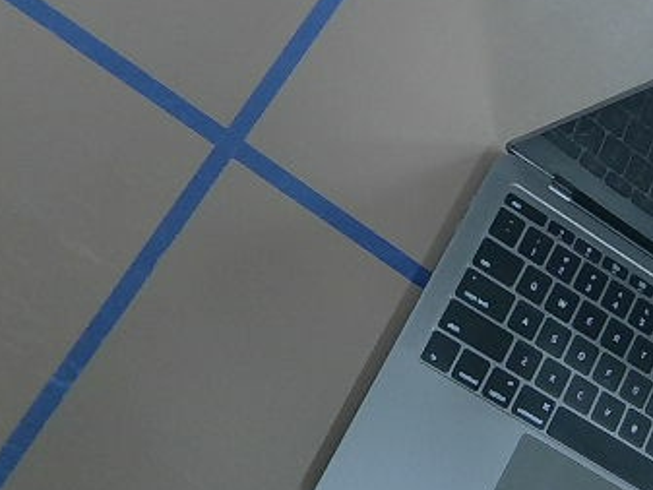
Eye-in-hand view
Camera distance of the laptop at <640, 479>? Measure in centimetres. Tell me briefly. Somewhere near 48.9 centimeters.
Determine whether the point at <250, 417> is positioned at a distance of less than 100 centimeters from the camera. Yes
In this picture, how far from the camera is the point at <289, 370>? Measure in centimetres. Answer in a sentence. The depth is 45.5 centimeters.
